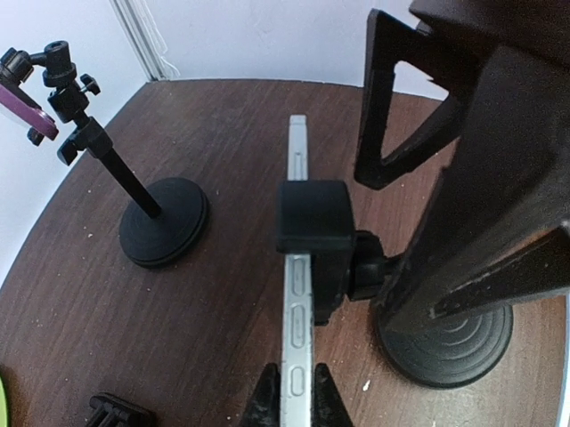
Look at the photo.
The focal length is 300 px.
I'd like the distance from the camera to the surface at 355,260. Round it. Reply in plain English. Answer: Measured from the camera, the surface at 355,260 is 0.10m away.
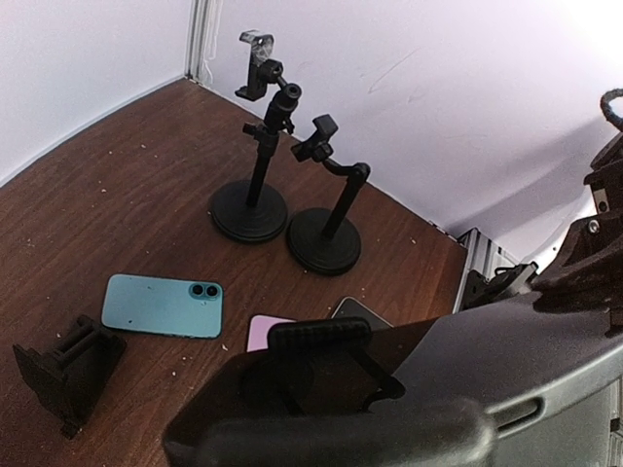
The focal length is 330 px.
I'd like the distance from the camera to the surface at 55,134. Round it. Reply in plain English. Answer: Measured from the camera, the surface at 55,134 is 0.43m away.
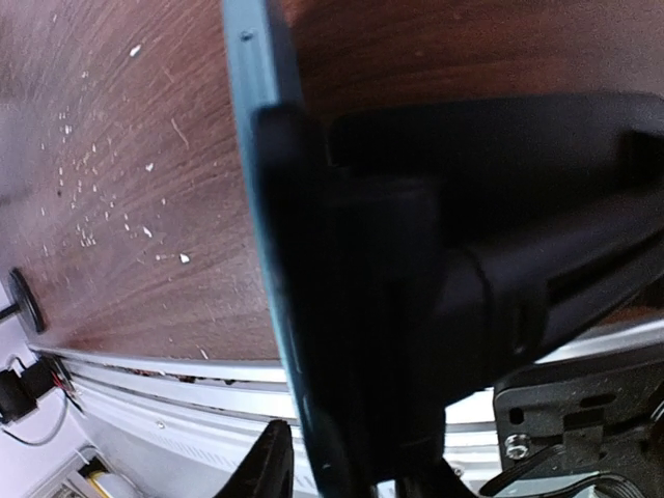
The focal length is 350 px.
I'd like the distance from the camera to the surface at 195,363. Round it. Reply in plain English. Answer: Measured from the camera, the surface at 195,363 is 0.22m away.
